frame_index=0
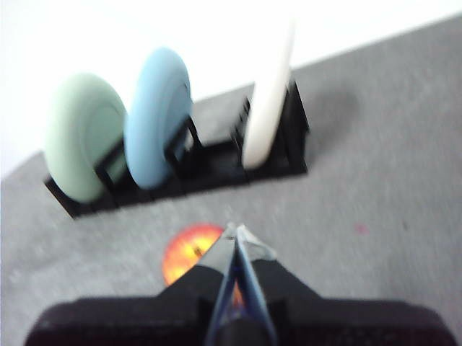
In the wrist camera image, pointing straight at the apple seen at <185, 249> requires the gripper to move down.
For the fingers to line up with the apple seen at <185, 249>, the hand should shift 43 mm to the left.
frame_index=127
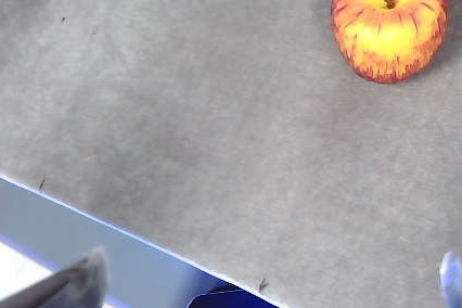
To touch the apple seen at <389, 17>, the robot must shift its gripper 63 mm to the right, 54 mm up and 173 mm forward.
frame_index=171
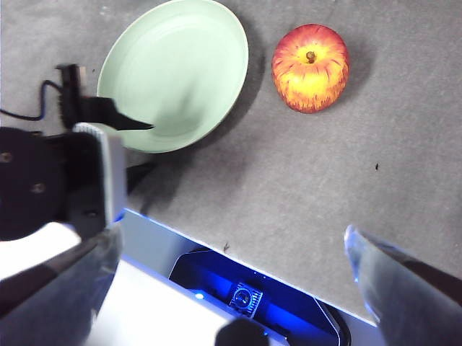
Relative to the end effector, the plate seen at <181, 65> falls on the left.
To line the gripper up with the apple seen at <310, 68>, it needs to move 63 mm to the right.
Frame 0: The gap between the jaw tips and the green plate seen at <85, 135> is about 392 mm.
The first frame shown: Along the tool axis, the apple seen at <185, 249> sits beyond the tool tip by 120 mm.
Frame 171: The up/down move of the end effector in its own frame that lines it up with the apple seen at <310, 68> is 54 mm up.
